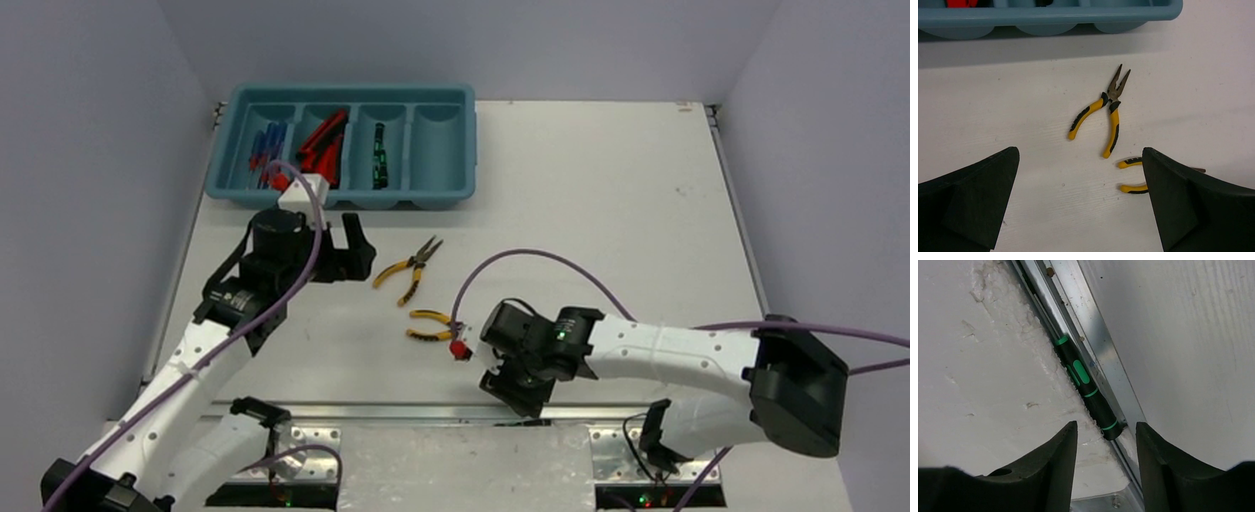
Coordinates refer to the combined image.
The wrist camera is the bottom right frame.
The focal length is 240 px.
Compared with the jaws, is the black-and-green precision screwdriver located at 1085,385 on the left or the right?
It's left for the black-and-green precision screwdriver located at 1085,385.
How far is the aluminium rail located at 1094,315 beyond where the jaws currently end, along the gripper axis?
Roughly 5.7 cm.
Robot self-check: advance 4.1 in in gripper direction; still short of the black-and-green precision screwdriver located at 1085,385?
no
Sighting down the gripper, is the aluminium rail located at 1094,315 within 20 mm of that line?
no
